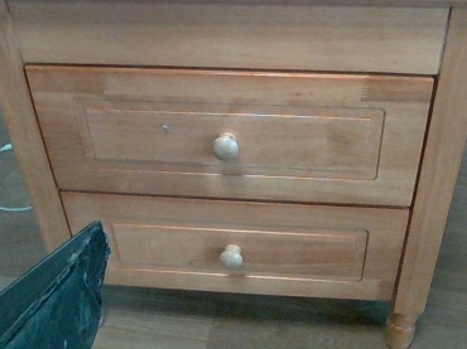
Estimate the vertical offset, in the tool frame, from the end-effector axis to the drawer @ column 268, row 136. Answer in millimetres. down: 185
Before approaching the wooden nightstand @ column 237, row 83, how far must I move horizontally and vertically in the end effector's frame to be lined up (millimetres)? left: 31 / down: 129
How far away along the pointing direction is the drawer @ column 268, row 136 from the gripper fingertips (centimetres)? 33.4
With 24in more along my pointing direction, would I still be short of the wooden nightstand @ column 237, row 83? No
